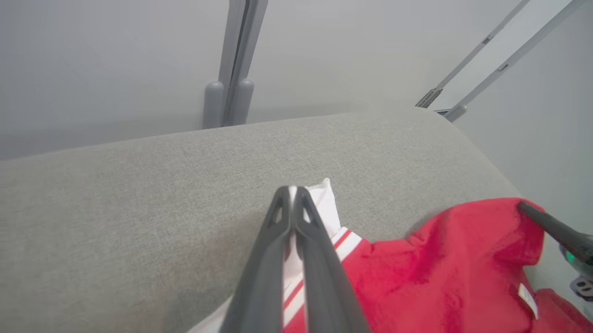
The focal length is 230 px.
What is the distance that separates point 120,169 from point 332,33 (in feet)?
1.620

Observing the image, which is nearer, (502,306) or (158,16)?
(502,306)

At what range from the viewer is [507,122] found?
0.874 meters

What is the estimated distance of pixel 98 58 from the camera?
31.5cm

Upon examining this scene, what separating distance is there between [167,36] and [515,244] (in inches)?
21.45

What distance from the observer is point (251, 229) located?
0.638 feet

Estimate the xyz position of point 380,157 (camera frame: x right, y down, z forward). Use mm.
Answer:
(124, -4, 332)

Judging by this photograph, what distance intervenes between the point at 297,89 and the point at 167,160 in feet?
1.510

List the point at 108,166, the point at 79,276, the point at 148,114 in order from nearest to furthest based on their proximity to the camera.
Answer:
1. the point at 79,276
2. the point at 108,166
3. the point at 148,114

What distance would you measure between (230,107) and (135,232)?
41.8 cm

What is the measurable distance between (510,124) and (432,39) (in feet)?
1.695

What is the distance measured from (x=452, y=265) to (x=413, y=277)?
42mm

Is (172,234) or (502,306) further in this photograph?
(502,306)

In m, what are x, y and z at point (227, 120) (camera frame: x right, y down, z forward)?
(-0.167, -0.100, 0.559)

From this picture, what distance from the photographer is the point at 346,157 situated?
0.302 meters

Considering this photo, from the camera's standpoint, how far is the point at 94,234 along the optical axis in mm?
154

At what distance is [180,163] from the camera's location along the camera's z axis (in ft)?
0.699

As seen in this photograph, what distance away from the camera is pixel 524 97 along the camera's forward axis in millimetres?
817

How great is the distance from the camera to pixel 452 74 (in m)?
0.961

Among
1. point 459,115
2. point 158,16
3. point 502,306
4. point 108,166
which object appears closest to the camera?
point 108,166

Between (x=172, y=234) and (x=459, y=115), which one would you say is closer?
(x=172, y=234)

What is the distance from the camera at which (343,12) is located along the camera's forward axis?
1.568 feet

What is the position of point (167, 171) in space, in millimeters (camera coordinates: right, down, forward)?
(-114, 10, 203)
